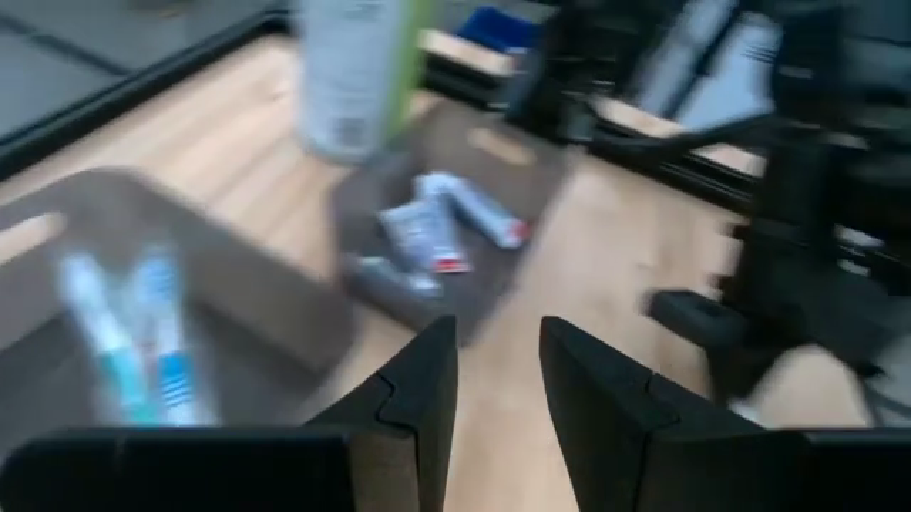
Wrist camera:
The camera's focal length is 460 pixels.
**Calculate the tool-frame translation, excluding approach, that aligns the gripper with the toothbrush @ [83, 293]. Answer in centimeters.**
It's 21.9 cm left and 4.8 cm down.

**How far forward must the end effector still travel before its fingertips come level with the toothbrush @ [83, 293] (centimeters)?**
I'd say 13.3 cm.

